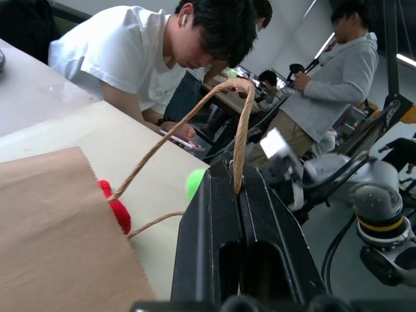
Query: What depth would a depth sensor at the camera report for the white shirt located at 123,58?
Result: That's 67.7 cm.
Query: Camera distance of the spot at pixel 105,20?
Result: 68.2 cm.
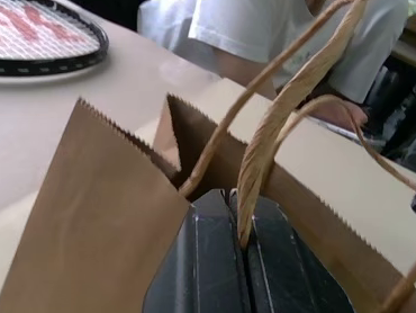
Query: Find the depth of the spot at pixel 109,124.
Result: That's 15.1 cm.
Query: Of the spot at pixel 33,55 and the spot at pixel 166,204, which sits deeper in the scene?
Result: Looks like the spot at pixel 33,55.
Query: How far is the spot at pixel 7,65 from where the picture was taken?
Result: 44.1 cm, roughly.
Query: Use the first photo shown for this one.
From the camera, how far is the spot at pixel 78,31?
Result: Its depth is about 69.2 cm.
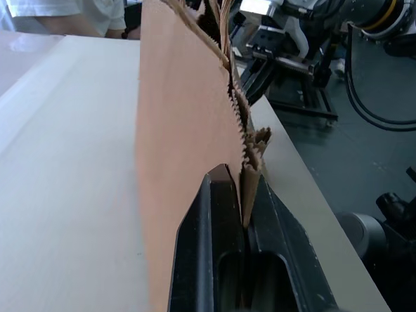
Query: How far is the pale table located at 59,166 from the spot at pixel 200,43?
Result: Best guess: 23.0 cm.
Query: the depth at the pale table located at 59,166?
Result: 26.7 cm.
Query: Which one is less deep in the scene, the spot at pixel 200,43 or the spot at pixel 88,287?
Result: The spot at pixel 200,43 sits closer.
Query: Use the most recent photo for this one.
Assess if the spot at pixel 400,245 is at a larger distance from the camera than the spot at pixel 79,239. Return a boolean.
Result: true
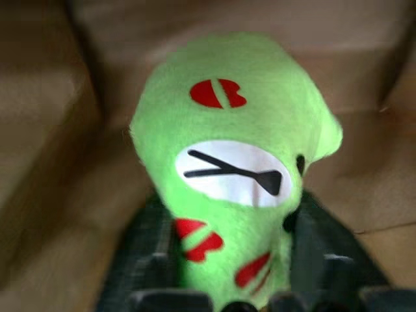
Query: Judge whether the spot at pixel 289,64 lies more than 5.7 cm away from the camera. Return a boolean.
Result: true
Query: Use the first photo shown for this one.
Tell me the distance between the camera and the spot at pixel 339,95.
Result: Around 118.6 cm.
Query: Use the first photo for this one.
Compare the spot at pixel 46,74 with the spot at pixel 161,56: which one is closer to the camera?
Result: The spot at pixel 46,74 is nearer the lens.
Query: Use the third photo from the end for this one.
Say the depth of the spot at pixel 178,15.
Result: The depth is 81.4 cm.
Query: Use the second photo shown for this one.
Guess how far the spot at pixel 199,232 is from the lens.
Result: Looks like 7.4 cm.
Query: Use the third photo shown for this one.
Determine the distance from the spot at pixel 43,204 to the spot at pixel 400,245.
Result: It comes to 47.0 cm.
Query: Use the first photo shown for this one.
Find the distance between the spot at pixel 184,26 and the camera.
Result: I'd estimate 70.0 cm.
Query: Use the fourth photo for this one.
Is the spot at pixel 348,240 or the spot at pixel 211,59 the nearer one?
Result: The spot at pixel 348,240 is in front.
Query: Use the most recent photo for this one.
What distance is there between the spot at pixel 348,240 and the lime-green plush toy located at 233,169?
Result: Best guess: 3.5 cm.
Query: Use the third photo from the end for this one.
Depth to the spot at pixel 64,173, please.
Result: It's about 16.8 cm away.
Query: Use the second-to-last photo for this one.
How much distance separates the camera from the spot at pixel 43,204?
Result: I'd estimate 23.1 cm.
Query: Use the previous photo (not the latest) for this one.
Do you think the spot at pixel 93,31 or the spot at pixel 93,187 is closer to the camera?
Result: Closer: the spot at pixel 93,187
